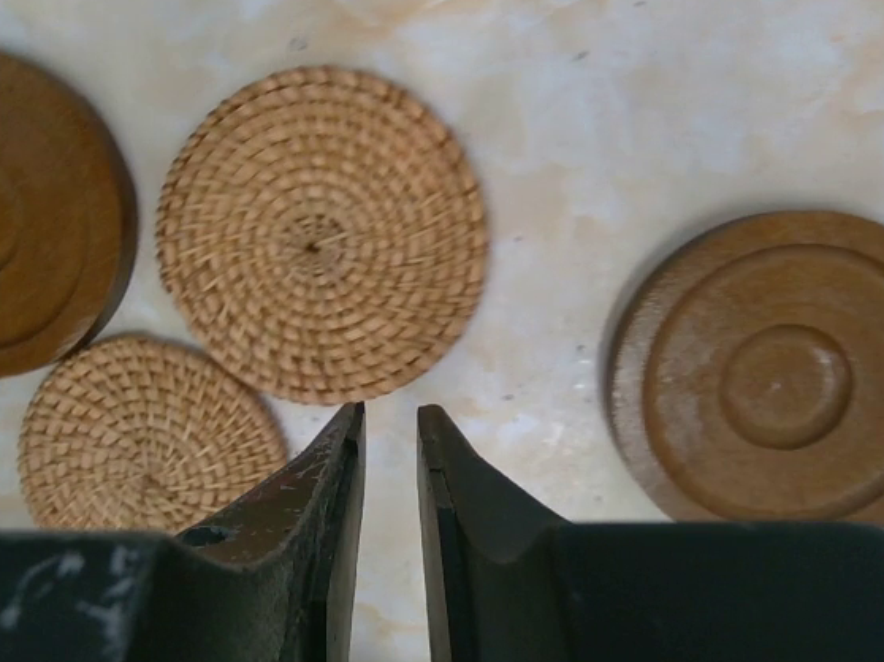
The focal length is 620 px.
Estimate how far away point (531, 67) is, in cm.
18.8
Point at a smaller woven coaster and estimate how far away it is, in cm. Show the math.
Pixel: (151, 431)
Edge pixels: (21, 427), (286, 438)
Apparent span = √((286 − 21)² + (438 − 427)²) = 265 px
True span ≈ 9.6 cm
Distance = focal length × true span ÷ apparent span = 620 × 9.6 ÷ 265 = 22.5 cm
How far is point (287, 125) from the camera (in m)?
0.192
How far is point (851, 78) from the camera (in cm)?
18.2
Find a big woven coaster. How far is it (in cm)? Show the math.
Pixel: (322, 235)
Edge pixels: (205, 117), (443, 355)
Apparent span = √((443 − 205)² + (355 − 117)²) = 337 px
True span ≈ 10.6 cm
Distance = focal length × true span ÷ apparent span = 620 × 10.6 ÷ 337 = 19.5 cm
